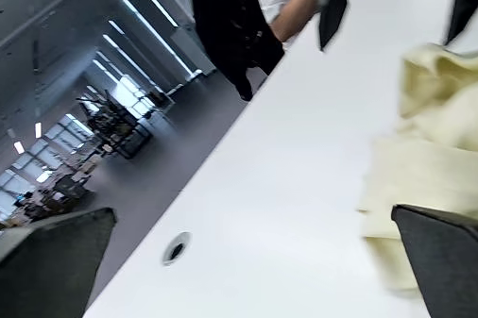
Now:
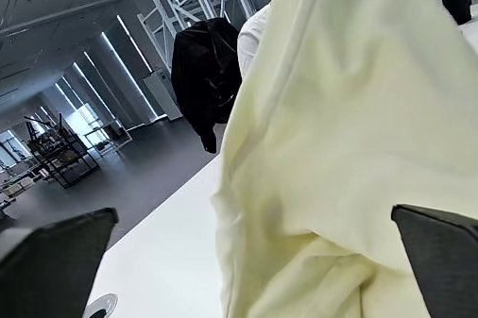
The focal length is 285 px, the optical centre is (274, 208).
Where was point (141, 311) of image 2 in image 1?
[211, 241]
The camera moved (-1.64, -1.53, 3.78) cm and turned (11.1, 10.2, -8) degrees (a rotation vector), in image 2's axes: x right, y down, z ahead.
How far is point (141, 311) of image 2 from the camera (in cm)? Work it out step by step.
Same point in image 1: (211, 241)
Lens distortion: small
Without the rotation = (211, 241) rotated by (-11.1, -10.2, 8) degrees = (142, 289)
Parallax in y = 289 - 311 = -22 px
Pixels from centre = 289 - 208 = 81 px
Depth = (focal length × move down - pixels from centre × move ahead) / parallax = (285 × (-1.53) - 81 × 3.78) / (-22) = (-436.05 - 306.18) / (-22) = -742.23 / (-22) = 33.7 cm
